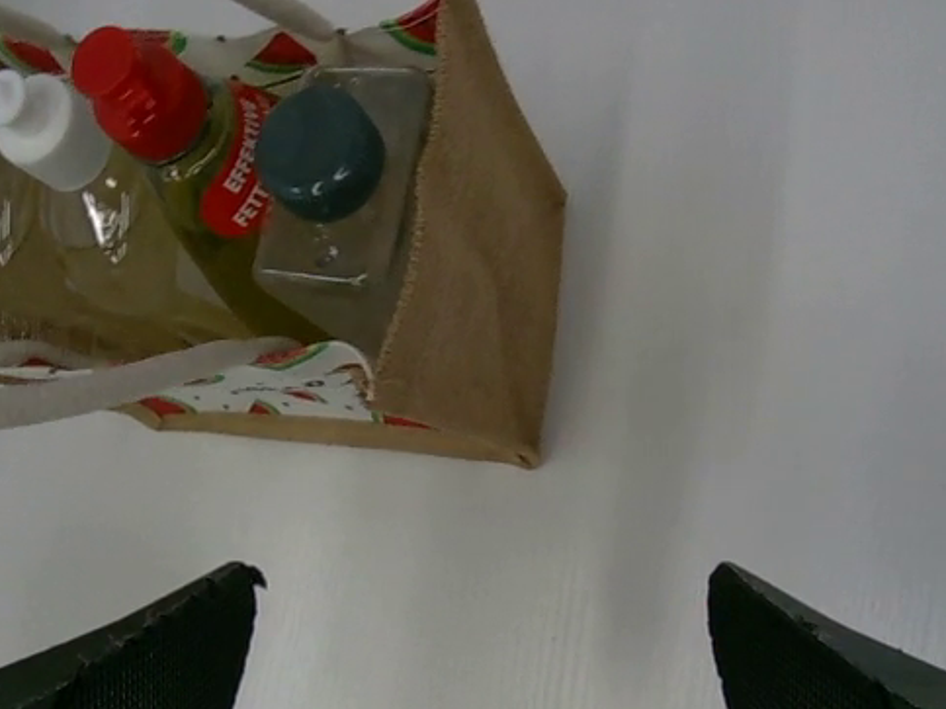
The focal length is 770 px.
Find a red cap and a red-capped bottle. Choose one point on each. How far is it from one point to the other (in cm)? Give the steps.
Red cap: at (147, 94), depth: about 20.0 cm
Red-capped bottle: at (194, 127), depth: about 21.7 cm
Offset in the image plane: about 0.6 cm
Depth offset = 21.7 - 20.0 = 1.7 cm
Total distance = sqrt(offset in the image plane^2 + depth offset^2) = sqrt(0.6^2 + 1.7^2) = 1.8 cm
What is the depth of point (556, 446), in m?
0.364
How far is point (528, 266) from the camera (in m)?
0.325
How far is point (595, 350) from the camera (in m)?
0.365
